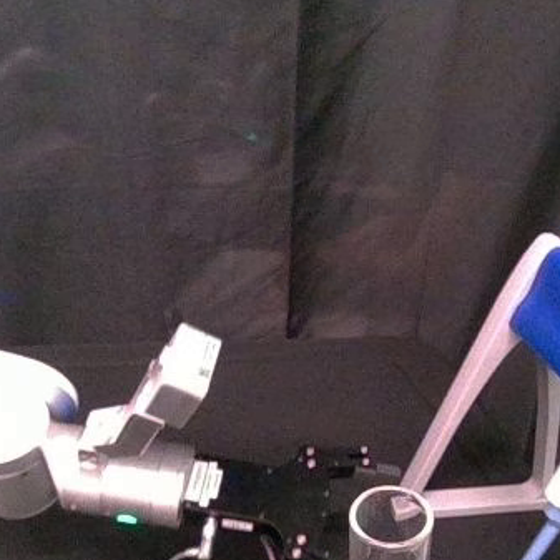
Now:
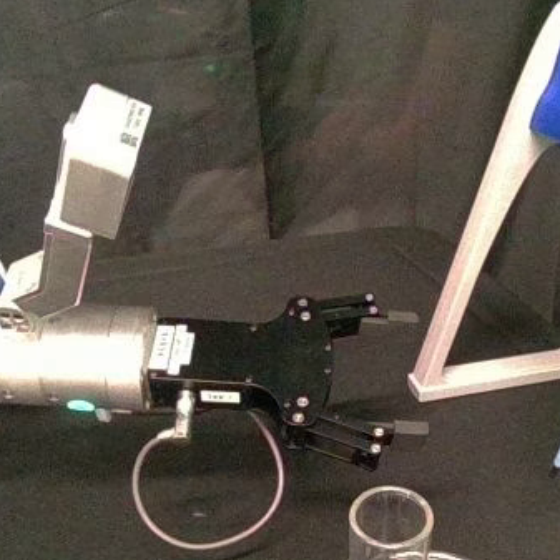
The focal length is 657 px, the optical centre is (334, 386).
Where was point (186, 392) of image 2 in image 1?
[211, 519]
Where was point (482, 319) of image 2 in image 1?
[462, 446]
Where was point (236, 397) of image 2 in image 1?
[250, 527]
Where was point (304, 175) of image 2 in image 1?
[325, 286]
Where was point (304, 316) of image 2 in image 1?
[310, 463]
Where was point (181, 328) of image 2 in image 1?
[213, 465]
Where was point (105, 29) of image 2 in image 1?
[171, 159]
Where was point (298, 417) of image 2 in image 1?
[296, 552]
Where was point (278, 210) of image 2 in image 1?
[298, 313]
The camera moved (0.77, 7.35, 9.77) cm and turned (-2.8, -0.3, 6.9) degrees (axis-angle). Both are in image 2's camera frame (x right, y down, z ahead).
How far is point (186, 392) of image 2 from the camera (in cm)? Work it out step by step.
In image 1: (211, 519)
Lens distortion: small
Corrected for the turn = (211, 519) rotated by (2.8, 0.3, -6.9) degrees = (230, 499)
Disparity in y = 499 - 392 = 107 px
Pixels from centre = 499 - 386 = 113 px
Depth = (focal length * move down - pixels from centre * move ahead) / disparity = (657 * 7.35 - 113 * 9.77) / 107 = (4828.95 - 1104.01) / 107 = 3724.94 / 107 = 34.8 cm
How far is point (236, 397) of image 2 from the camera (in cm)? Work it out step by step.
In image 1: (250, 527)
Lens distortion: small
Corrected for the turn = (250, 527) rotated by (2.8, 0.3, -6.9) degrees = (270, 502)
Disparity in y = 502 - 397 = 105 px
Pixels from centre = 502 - 386 = 116 px
Depth = (focal length * move down - pixels from centre * move ahead) / disparity = (657 * 7.35 - 116 * 9.77) / 105 = (4828.95 - 1133.32) / 105 = 3695.63 / 105 = 35.2 cm
